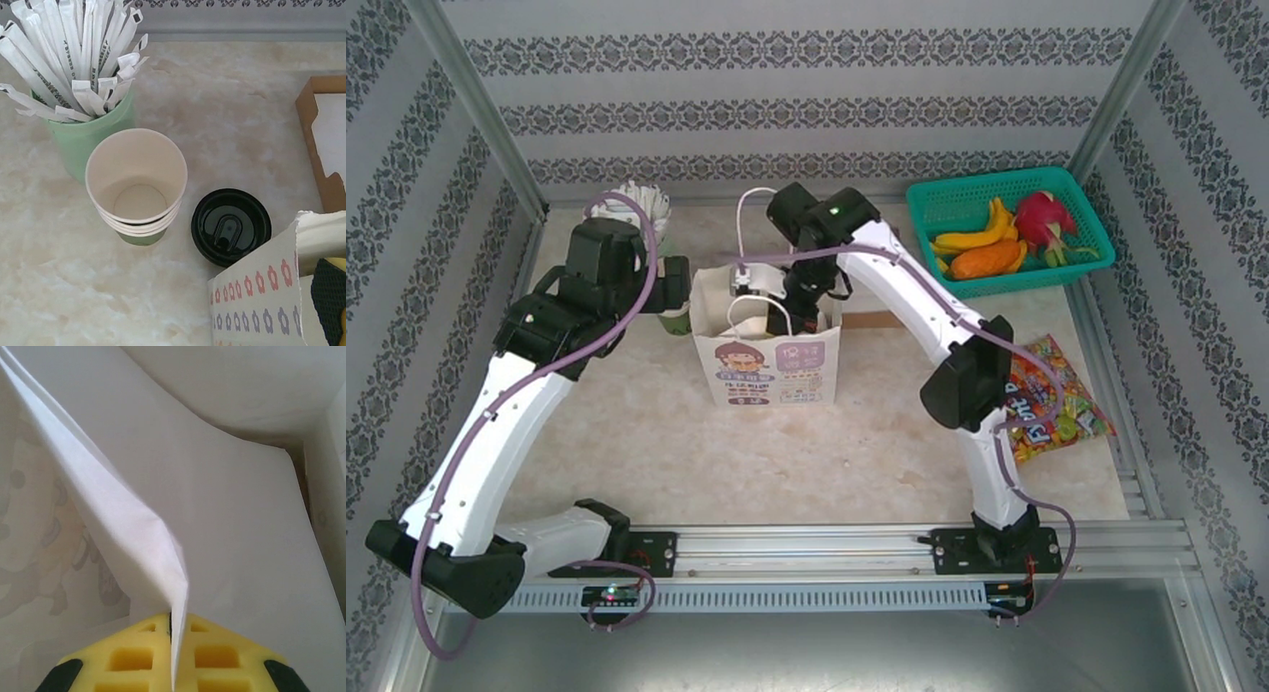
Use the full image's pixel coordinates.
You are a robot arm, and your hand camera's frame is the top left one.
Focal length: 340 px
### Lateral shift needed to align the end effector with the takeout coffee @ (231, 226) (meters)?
0.100 m right.

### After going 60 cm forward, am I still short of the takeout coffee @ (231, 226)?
No.

